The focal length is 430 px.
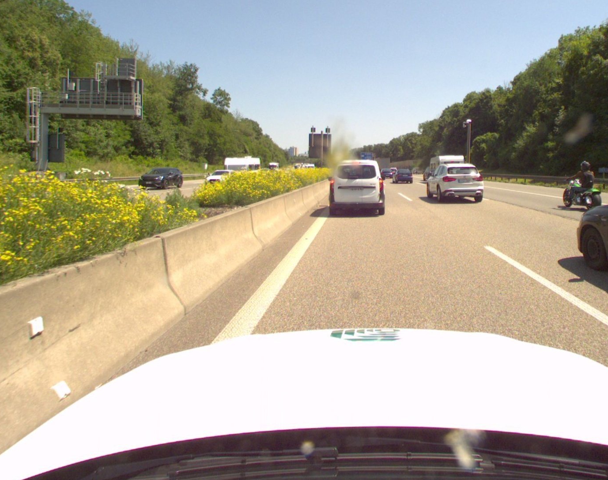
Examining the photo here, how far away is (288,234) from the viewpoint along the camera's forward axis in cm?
1017

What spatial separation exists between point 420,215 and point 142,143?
60770mm

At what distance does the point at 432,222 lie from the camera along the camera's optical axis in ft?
37.5

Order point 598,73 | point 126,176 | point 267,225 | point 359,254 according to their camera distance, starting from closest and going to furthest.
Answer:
point 359,254 < point 267,225 < point 598,73 < point 126,176

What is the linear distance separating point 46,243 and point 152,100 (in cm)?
7118

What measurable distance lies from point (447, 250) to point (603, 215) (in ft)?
8.56

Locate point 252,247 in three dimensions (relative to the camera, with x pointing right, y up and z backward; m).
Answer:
(-0.83, -0.08, -7.69)

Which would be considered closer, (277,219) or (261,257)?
(261,257)

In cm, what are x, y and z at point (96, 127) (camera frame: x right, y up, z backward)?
(-2439, 1348, -5320)

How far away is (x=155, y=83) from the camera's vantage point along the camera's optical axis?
7518 centimetres

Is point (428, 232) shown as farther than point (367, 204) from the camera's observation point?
No

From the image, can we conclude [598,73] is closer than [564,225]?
No

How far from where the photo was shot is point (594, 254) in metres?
5.92

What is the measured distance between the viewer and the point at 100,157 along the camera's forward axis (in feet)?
183

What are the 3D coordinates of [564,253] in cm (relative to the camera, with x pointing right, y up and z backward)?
(448, -25, -697)

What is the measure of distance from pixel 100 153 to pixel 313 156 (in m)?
35.7

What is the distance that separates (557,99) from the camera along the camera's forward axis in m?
48.1

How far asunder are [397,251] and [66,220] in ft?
17.8

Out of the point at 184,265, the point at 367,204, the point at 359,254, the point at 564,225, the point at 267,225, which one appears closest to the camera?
the point at 184,265

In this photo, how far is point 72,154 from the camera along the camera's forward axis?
49.0 m

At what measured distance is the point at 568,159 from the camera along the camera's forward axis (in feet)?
131

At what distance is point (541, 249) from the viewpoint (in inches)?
294

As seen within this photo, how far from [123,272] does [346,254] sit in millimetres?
4257
